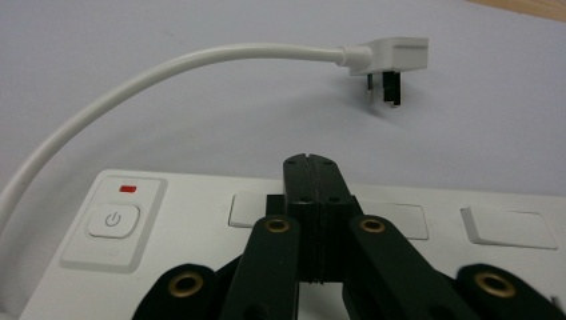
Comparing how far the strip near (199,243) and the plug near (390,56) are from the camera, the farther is the plug.
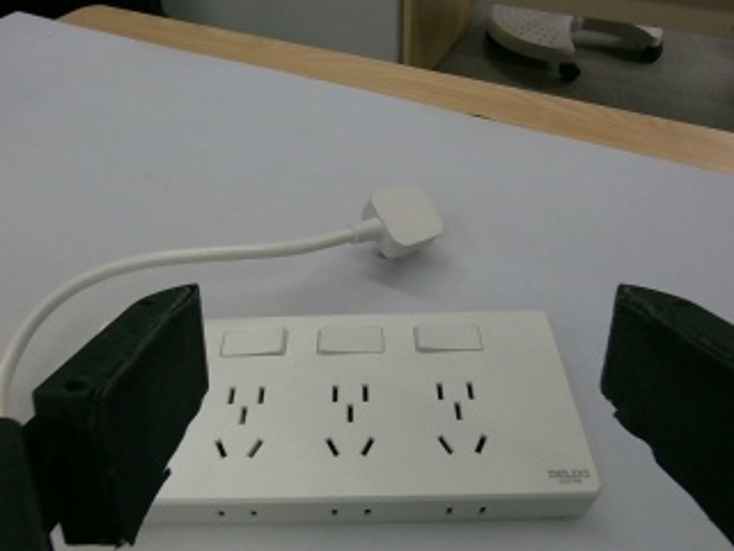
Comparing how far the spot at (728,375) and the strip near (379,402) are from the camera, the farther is the strip near (379,402).
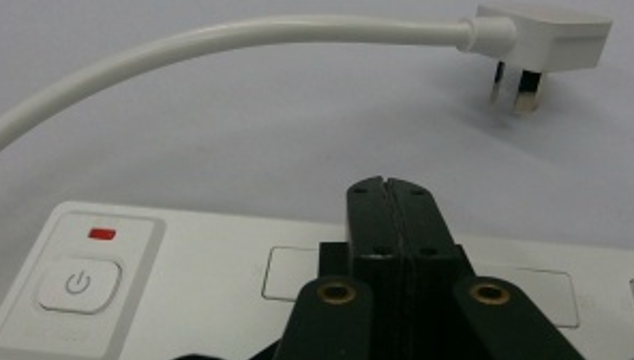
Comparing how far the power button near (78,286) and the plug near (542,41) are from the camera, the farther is the plug.
